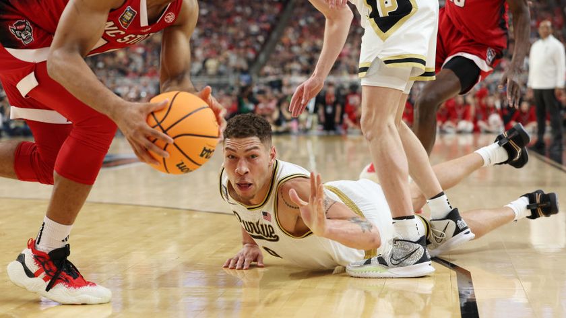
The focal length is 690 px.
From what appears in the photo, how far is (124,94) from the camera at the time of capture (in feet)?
65.7

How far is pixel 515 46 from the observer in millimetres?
5367

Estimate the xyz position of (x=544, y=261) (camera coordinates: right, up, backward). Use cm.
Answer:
(148, -58, -388)

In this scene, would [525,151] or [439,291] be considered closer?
[439,291]

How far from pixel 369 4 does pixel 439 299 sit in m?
1.62

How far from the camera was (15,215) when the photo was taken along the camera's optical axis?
5789 mm

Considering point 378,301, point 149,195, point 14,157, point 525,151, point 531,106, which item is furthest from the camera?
point 531,106

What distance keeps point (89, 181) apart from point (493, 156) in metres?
3.01

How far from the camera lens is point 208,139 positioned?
8.95 ft

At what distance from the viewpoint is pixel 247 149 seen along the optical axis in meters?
3.37

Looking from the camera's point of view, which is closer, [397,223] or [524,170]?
[397,223]

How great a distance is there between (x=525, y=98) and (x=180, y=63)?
51.7 feet

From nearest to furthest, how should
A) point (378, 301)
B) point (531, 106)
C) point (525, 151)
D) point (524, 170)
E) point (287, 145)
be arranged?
point (378, 301), point (525, 151), point (524, 170), point (287, 145), point (531, 106)

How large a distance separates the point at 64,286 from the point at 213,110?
111 centimetres

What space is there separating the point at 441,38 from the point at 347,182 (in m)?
1.81

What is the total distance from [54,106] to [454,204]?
3.82 m

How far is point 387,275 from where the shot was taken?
3.58 meters

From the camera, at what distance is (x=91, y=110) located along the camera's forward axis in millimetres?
3115

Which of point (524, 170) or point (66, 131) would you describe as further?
point (524, 170)

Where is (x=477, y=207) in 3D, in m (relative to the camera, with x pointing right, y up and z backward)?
(1.63, -0.41, -5.75)

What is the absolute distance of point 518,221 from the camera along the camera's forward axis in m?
5.14

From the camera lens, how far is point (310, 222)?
2934 mm

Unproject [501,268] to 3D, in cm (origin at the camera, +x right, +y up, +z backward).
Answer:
(120, -60, -375)
